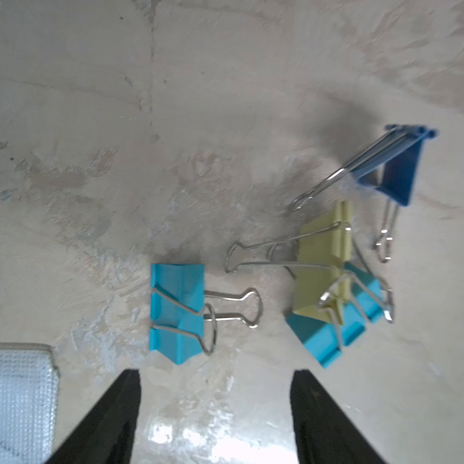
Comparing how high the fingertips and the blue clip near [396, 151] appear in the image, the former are lower.
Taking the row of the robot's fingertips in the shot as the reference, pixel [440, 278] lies above it.
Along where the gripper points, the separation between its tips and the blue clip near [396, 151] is 6.1 cm.
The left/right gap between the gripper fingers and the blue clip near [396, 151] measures 8.1 cm to the right.
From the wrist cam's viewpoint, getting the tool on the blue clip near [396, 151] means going up.
